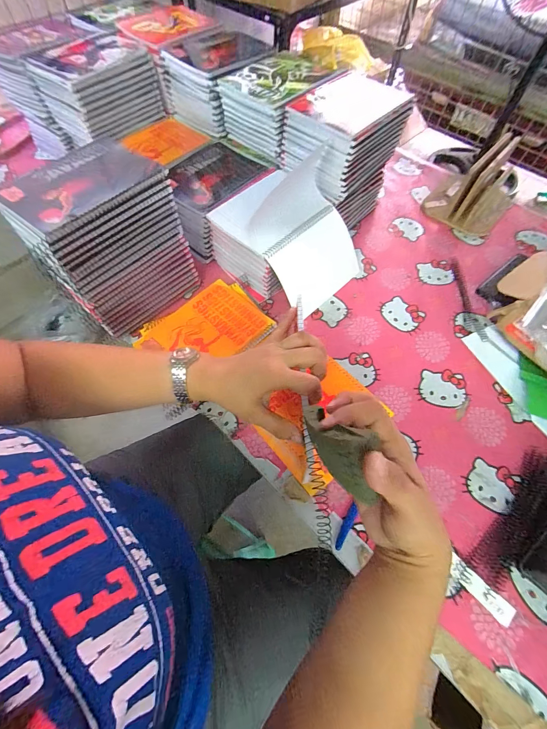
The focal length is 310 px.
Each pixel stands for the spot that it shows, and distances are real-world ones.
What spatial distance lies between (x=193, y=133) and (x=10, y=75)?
39.7cm

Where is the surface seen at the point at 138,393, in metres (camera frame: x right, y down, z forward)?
(-0.147, 0.031, 0.338)

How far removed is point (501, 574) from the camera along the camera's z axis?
0.41 meters

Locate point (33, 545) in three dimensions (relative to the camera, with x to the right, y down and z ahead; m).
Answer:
(-0.157, 0.119, 0.202)

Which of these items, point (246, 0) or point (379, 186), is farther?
point (246, 0)

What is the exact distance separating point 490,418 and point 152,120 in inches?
37.76

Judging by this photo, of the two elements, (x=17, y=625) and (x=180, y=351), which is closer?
(x=17, y=625)

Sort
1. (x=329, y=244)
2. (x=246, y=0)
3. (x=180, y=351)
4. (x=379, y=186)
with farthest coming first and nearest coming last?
(x=246, y=0)
(x=379, y=186)
(x=329, y=244)
(x=180, y=351)

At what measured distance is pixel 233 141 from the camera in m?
0.69

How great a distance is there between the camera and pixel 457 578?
1.334 feet

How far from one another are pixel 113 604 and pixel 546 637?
19.81 inches

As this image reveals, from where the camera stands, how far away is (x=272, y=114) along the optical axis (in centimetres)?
56.7

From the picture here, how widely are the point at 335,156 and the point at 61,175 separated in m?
0.44

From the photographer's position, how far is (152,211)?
481mm

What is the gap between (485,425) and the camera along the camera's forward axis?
0.51 meters

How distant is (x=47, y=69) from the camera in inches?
23.63

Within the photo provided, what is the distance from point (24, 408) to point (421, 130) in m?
1.86

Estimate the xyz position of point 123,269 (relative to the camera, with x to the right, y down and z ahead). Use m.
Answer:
(-0.244, -0.155, 0.504)

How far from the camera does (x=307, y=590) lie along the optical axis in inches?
17.70

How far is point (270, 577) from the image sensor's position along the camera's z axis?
18.52 inches

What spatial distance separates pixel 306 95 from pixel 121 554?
2.410 feet

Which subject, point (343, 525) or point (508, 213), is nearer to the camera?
point (343, 525)

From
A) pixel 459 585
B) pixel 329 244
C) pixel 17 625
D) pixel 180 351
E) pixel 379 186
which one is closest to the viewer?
pixel 17 625
